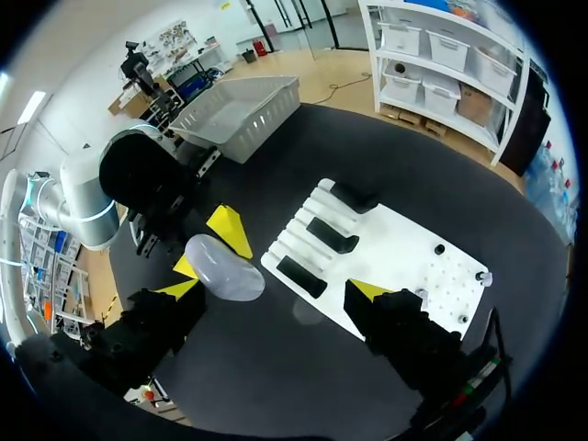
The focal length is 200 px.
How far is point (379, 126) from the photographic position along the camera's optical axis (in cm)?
31.2

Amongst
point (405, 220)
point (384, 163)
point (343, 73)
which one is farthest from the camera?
point (343, 73)

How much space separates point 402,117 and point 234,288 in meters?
1.684

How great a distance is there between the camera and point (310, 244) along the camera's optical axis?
24.8cm

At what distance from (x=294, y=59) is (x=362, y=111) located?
201.0 cm

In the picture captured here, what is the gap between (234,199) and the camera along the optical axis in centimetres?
34.0

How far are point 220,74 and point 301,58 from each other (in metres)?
1.657

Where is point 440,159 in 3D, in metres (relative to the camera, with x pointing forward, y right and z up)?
(0.238, 0.268, 0.093)

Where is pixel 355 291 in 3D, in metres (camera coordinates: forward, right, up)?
(0.091, 0.038, -0.041)

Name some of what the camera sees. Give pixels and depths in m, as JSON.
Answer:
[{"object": "case", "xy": [224, 269], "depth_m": 0.108}]

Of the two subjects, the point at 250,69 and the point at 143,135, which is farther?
the point at 250,69

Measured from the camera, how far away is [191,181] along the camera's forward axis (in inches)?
6.60

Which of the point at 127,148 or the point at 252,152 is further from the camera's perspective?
the point at 252,152

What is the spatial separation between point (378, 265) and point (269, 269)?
141 mm

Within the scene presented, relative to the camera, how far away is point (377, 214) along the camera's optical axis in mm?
235

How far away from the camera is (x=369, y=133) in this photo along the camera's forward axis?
0.311 metres

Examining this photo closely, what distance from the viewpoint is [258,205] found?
1.037 ft

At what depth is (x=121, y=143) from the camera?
0.362 feet
